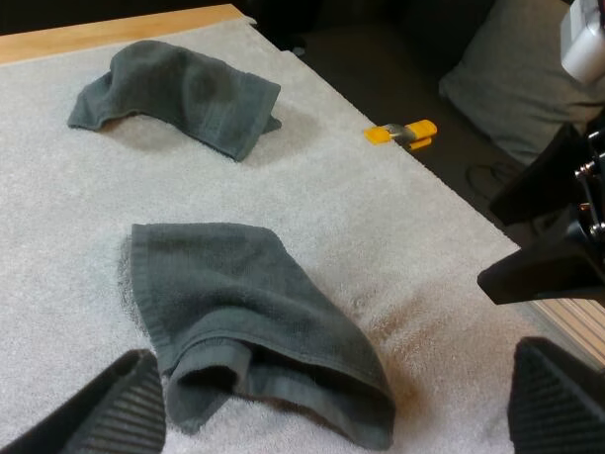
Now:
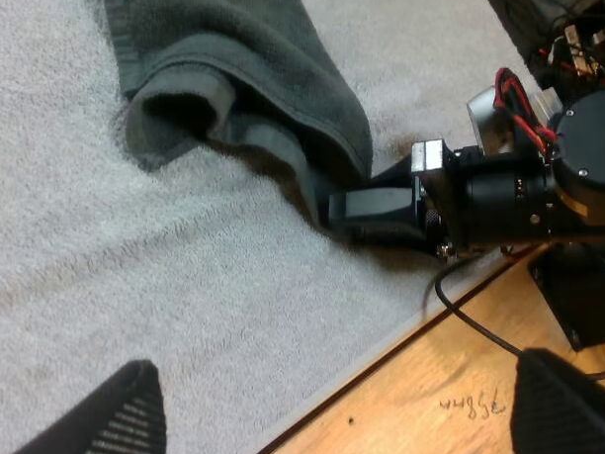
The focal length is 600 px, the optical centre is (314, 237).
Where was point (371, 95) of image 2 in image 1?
[369, 307]
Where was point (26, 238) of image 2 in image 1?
out of view
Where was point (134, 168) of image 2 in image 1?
[179, 435]
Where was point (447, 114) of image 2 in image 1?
[443, 302]
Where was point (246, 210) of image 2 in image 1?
[282, 447]
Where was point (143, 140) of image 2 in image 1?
[182, 409]
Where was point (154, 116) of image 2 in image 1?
[189, 386]
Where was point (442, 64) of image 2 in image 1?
[427, 260]
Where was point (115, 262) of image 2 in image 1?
out of view
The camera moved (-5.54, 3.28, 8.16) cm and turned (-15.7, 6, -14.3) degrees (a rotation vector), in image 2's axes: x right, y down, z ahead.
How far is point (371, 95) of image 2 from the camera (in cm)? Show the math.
In image 1: (369, 307)
Lens distortion: small
Without the rotation = (369, 307) rotated by (15.7, -6, 14.3) degrees = (308, 147)
Disparity in x = 308 - 371 = -63 px
Pixels from centre = 308 - 314 = -6 px
Depth = (focal length × move right - pixels from centre × move ahead) / disparity = (600 × (-5.54) - (-6) × 8.16) / (-63) = (-3324 - (-48.96)) / (-63) = -3275.04 / (-63) = 52.0 cm
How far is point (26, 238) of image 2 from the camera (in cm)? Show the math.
In image 1: out of view, so can't triangulate
Depth ≈ 33.9 cm
